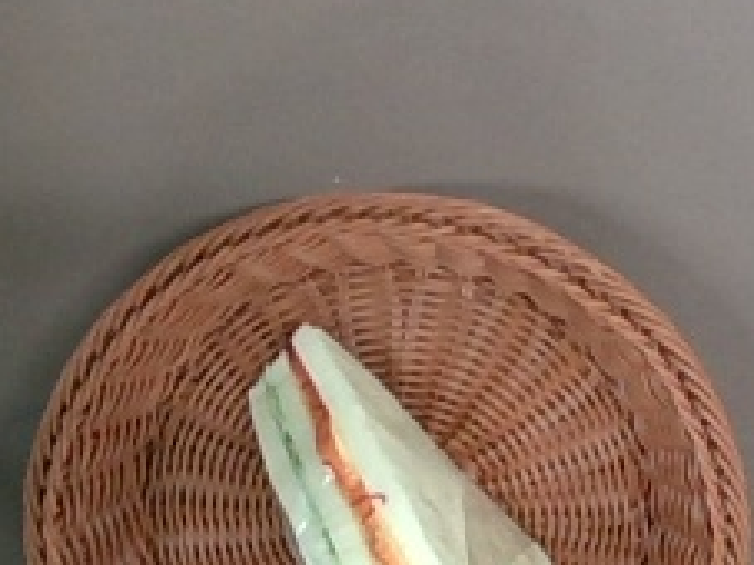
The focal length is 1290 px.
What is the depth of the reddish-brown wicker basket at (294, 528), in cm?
52.2
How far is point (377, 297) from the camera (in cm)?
54.2
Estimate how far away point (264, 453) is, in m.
0.518
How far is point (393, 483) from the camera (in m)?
0.478
